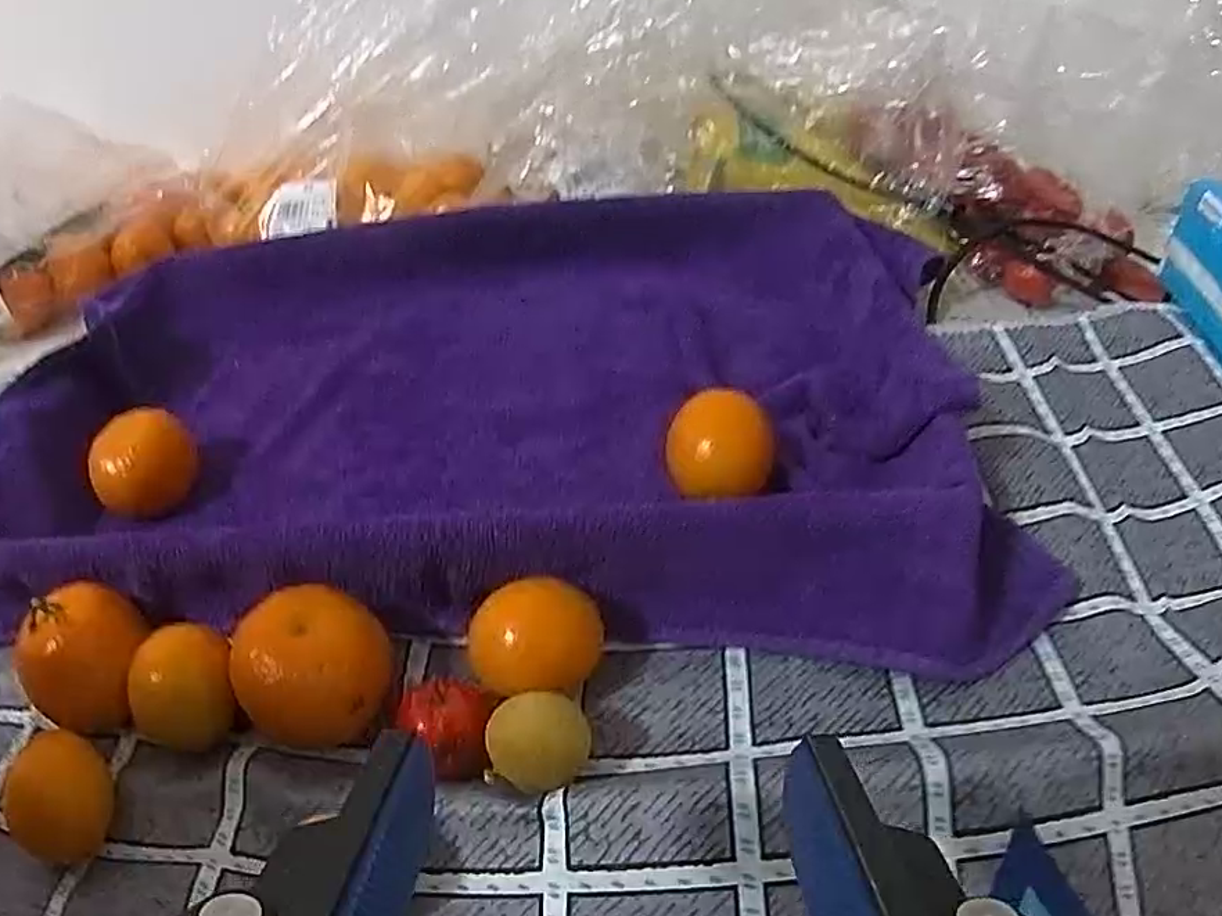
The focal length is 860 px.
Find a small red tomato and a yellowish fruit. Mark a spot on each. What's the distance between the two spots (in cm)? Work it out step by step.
Small red tomato: pixel (445, 721), depth ≈ 19.5 cm
Yellowish fruit: pixel (539, 740), depth ≈ 18.7 cm
Gap across the image ≈ 2.3 cm
Depth gap = 19.5 − 18.7 = 0.8 cm
Total distance = √(gap across the image² + depth gap²) = √(2.3² + 0.8²) = 2.4 cm
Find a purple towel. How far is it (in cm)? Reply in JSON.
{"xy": [452, 369], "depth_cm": 32.7}
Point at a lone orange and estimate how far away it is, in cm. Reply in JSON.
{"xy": [58, 793], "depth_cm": 17.5}
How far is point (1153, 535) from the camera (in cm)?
23.7
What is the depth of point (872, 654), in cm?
21.0
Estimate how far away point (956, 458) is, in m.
0.219
